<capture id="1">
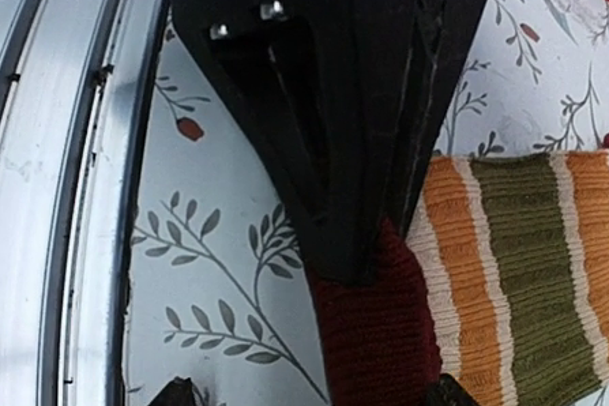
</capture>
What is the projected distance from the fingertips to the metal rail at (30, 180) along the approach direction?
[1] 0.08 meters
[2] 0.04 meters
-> 2
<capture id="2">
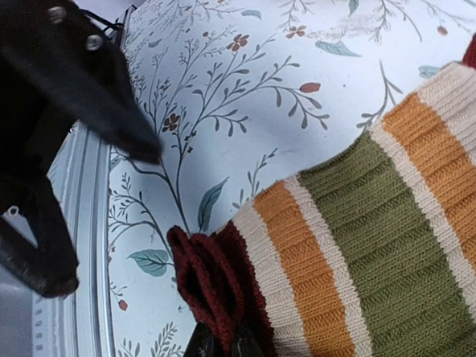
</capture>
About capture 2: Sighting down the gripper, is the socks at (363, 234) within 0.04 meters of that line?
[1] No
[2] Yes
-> 1
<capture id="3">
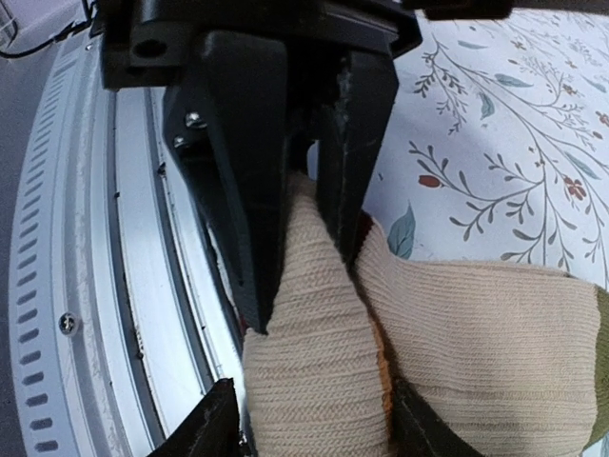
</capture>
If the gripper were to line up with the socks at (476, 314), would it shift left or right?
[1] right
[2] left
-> 1
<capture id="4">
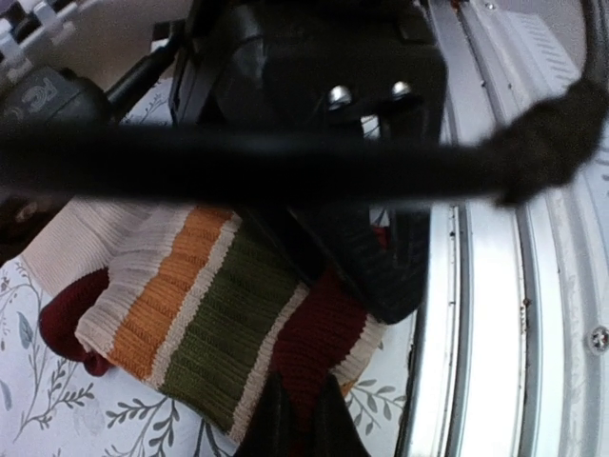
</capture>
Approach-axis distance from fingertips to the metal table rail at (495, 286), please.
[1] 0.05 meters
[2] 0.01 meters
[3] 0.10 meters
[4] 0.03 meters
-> 4
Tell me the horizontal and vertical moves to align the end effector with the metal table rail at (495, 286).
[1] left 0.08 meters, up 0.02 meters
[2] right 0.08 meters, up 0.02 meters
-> 2
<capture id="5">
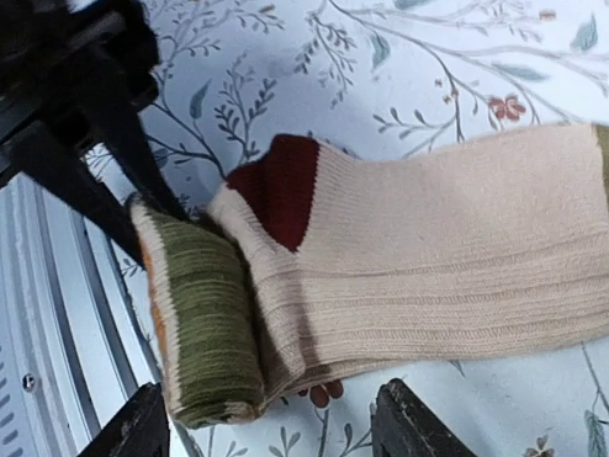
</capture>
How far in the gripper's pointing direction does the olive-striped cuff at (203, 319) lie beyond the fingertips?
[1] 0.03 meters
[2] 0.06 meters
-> 1
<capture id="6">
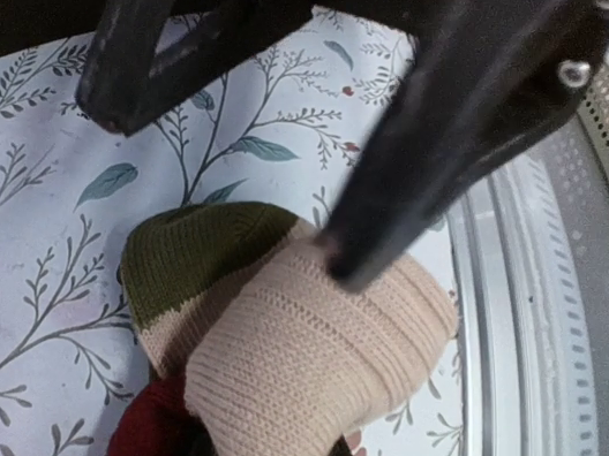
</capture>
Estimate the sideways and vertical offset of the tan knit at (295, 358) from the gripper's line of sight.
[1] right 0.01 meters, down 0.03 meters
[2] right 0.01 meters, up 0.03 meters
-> 2
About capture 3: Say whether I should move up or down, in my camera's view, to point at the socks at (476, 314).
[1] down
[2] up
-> 2
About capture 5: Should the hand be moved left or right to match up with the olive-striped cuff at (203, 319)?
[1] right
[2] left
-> 2
